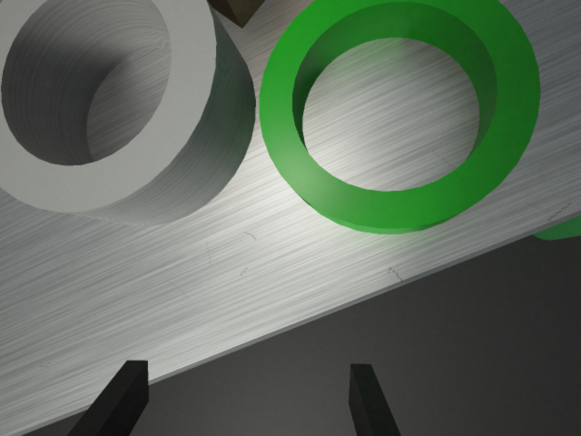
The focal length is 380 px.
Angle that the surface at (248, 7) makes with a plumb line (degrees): 0
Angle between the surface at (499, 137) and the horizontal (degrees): 0
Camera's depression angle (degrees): 76
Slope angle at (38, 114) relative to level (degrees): 90
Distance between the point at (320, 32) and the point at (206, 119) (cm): 6.1
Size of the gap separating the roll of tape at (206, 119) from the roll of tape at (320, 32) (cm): 0.9
